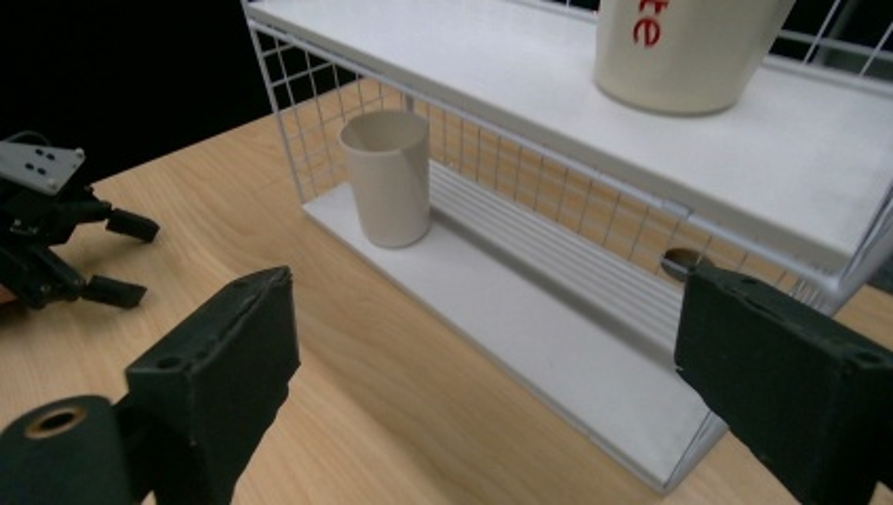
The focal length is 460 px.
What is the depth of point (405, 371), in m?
0.344
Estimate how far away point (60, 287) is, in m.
0.345
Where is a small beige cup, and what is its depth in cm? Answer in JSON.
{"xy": [388, 177], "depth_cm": 36.5}
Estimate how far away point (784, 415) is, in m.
0.069
